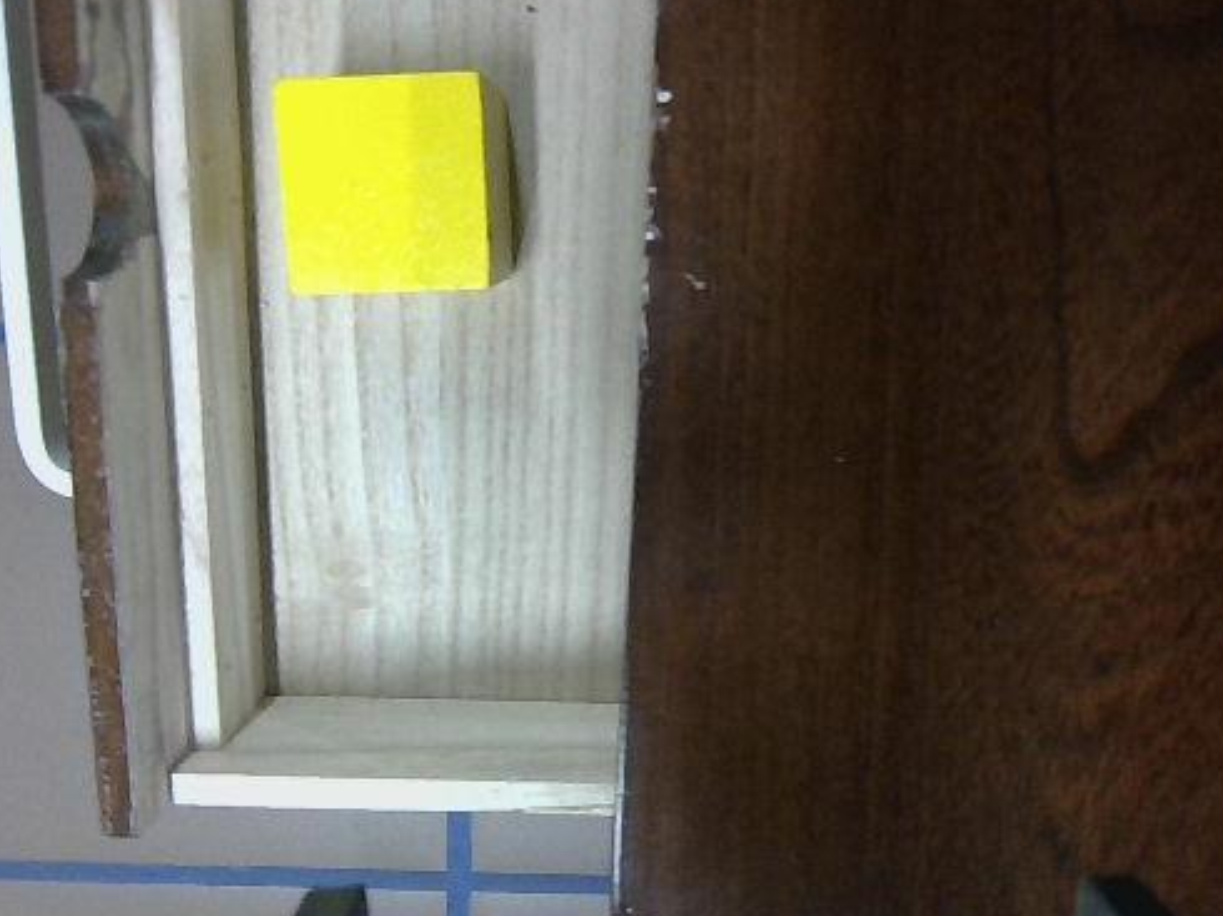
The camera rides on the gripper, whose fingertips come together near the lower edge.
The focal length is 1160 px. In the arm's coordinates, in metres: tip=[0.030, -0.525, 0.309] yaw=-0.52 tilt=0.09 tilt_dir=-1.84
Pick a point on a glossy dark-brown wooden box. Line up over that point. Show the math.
Glossy dark-brown wooden box: at (1019, 388)
Spot straight below the gripper: (674, 659)
Error right in the image ~ 0.075 m
Error up in the image ~ 0.060 m
Image right, in the arm's axes = (cos(yaw), sin(yaw)) = (cos(-0.52), sin(-0.52)) = (0.868, -0.497)
Image up, in the arm's axes = (-sin(yaw), cos(yaw)) = (0.497, 0.868)
Move = error right * image right + error up * image up = 0.075 * (0.868, -0.497) + 0.060 * (0.497, 0.868) = (0.095, 0.015) m
Target = tip + move = (0.030, -0.525) + (0.095, 0.015) = (0.125, -0.510) m
Distance to move = sqrt(0.095**2 + 0.015**2) = 0.096 m
Lined up before the move (within 0.02 m)? 0.096 >= 0.02, so no
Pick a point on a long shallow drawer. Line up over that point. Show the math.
Long shallow drawer: at (448, 537)
Spot straight below the gripper: (674, 659)
Error right in the image ~ -0.062 m
Error up in the image ~ 0.008 m
Image right, in the arm's axes = (cos(yaw), sin(yaw)) = (cos(-0.52), sin(-0.52)) = (0.868, -0.497)
Image up, in the arm's axes = (-sin(yaw), cos(yaw)) = (0.497, 0.868)
Move = error right * image right + error up * image up = -0.062 * (0.868, -0.497) + 0.008 * (0.497, 0.868) = (-0.050, 0.038) m
Target = tip + move = (0.030, -0.525) + (-0.050, 0.038) = (-0.020, -0.487) m
Distance to move = sqrt((-0.050)**2 + 0.038**2) = 0.063 m
Lined up before the move (within 0.02 m)? 0.063 >= 0.02, so no
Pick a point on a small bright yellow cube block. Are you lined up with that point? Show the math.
Small bright yellow cube block: at (390, 180)
Spot straight below the gripper: (674, 659)
Error right in the image ~ -0.063 m
Error up in the image ~ 0.108 m
Image right, in the arm's axes = (cos(yaw), sin(yaw)) = (cos(-0.52), sin(-0.52)) = (0.868, -0.497)
Image up, in the arm's axes = (-sin(yaw), cos(yaw)) = (0.497, 0.868)
Move = error right * image right + error up * image up = -0.063 * (0.868, -0.497) + 0.108 * (0.497, 0.868) = (-0.001, 0.125) m
Target = tip + move = (0.030, -0.525) + (-0.001, 0.125) = (0.029, -0.400) m
Distance to move = sqrt((-0.001)**2 + 0.125**2) = 0.125 m
Lined up (within 0.02 m)? 0.125 >= 0.02, so no
